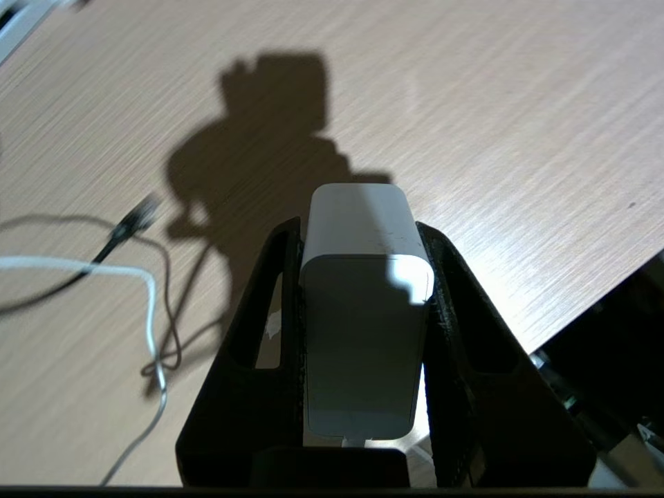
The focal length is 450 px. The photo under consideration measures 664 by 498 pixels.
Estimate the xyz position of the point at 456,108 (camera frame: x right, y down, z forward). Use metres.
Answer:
(0.080, -0.090, 0.291)

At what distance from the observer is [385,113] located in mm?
294

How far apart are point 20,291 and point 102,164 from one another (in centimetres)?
11.0

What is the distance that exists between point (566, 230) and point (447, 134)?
0.317 ft

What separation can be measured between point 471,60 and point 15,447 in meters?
0.42

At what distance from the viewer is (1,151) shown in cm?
31.0

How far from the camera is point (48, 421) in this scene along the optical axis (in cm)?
31.2

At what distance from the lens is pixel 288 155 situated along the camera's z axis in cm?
29.8

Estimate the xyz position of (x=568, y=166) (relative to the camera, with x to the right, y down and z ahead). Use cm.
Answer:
(15.0, -5.2, 28.7)

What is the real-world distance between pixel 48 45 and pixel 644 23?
392 mm

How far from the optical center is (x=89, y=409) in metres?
0.31

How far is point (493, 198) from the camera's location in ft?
0.95

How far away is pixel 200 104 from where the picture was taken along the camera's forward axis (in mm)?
301

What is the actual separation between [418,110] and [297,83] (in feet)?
0.27

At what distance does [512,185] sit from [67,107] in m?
0.30

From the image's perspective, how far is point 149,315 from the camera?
30.6cm

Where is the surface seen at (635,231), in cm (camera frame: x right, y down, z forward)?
(19.0, -1.1, 28.4)

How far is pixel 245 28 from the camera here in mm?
299
